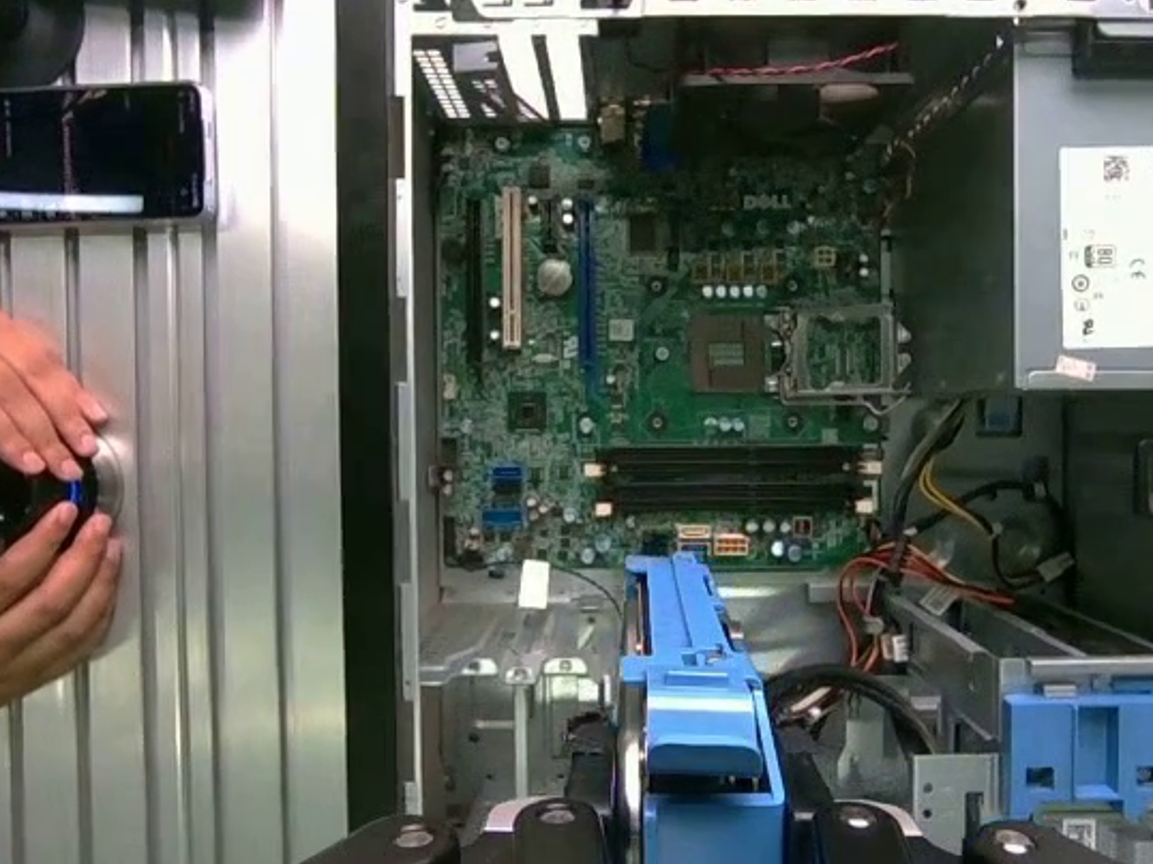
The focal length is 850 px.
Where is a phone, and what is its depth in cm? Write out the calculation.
Position in the image: (67, 151)
Opposite edges: (72, 87), (79, 220)
Apparent size = √((79 - 72)² + (220 - 87)²) = 133 px
Real size ≈ 7.4 cm
Distance from the camera = focal length × real size / apparent size = 850 × 7.4 / 133 = 47.3 cm
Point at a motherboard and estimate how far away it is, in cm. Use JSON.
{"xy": [667, 341], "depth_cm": 46.6}
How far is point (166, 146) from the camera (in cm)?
46.7
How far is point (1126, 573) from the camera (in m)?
0.41
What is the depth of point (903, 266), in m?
0.45
